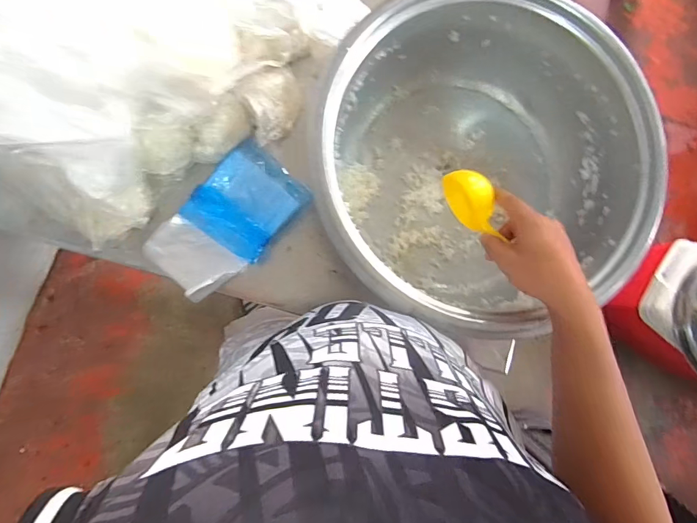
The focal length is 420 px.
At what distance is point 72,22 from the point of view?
442 mm

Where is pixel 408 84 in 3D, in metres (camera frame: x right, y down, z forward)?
(0.097, -0.284, 0.649)

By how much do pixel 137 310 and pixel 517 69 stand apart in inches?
50.95

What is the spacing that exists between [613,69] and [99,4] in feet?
2.02

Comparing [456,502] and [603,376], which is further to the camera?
[603,376]

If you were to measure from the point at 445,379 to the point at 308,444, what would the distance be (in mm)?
134

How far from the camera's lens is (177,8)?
53.4 centimetres

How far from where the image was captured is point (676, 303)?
3.587 feet

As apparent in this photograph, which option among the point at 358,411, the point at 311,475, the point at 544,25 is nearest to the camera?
the point at 311,475

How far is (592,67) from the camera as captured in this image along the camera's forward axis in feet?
1.76

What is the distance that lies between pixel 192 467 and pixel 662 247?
5.436 ft

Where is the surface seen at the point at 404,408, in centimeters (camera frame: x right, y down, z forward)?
(3.5, 9.1, 26.2)

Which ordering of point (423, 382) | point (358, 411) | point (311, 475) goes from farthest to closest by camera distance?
point (423, 382)
point (358, 411)
point (311, 475)

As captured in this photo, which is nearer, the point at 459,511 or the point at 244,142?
the point at 459,511

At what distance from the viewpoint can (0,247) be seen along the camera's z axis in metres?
1.26

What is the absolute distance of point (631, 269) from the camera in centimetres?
47.8

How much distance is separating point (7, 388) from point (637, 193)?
1694 mm

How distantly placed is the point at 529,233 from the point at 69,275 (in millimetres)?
1387

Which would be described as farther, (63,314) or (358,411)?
(63,314)

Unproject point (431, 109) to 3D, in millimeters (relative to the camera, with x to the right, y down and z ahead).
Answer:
(136, -248, 664)

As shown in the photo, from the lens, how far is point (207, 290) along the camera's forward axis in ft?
1.98

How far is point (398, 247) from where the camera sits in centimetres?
63.6

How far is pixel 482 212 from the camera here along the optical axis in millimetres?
506
